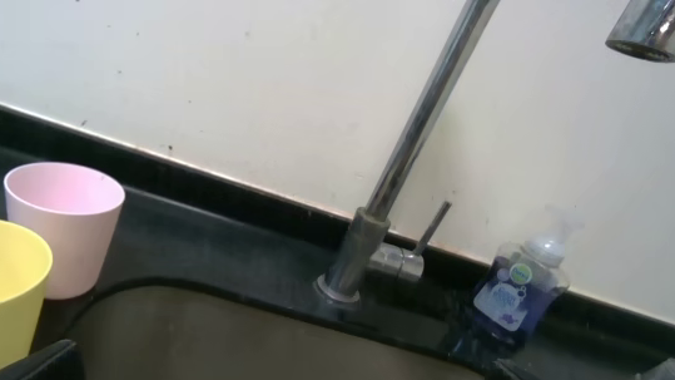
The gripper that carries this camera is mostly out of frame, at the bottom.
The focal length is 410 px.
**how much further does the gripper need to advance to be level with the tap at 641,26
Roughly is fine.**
0.18 m

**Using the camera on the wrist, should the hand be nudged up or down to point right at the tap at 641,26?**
up

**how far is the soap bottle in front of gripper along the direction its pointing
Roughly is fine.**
0.29 m

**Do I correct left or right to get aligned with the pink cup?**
left

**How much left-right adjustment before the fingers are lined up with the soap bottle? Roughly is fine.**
right by 0.25 m

